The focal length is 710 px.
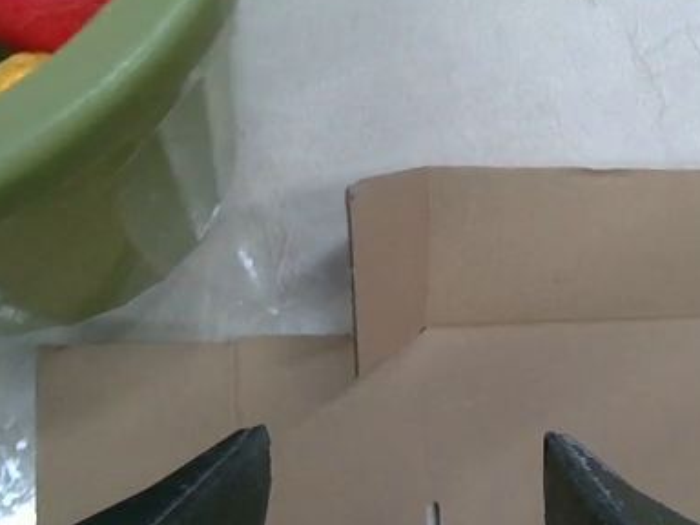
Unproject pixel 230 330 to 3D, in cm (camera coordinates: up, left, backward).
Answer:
(-2.4, 4.1, -25.4)

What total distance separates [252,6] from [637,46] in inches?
6.17

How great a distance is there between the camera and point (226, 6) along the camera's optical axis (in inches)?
4.10

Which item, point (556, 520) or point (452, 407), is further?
point (452, 407)

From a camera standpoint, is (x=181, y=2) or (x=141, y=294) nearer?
(x=181, y=2)

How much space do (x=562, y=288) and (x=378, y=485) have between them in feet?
0.33

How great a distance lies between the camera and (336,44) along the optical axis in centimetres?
28.3

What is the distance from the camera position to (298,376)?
0.25 m

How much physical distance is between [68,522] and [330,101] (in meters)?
0.17

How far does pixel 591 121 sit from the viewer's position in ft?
0.93

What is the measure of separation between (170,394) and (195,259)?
0.05m

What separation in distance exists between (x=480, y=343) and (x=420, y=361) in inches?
0.93

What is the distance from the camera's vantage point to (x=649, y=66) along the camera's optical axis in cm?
29.3

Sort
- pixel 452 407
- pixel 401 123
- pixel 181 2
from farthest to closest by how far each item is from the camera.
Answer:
1. pixel 401 123
2. pixel 452 407
3. pixel 181 2

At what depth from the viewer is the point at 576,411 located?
25.5 centimetres

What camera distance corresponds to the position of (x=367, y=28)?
28.5 centimetres

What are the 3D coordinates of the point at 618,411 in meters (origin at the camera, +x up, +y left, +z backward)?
(-0.056, -0.102, -0.257)

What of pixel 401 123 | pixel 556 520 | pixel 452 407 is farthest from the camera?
pixel 401 123

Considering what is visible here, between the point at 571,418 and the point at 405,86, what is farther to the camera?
the point at 405,86

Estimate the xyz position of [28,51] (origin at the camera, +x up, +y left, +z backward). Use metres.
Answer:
(0.054, 0.082, -0.201)

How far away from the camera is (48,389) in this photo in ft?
0.80

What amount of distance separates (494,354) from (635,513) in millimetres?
167

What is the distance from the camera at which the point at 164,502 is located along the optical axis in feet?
0.34
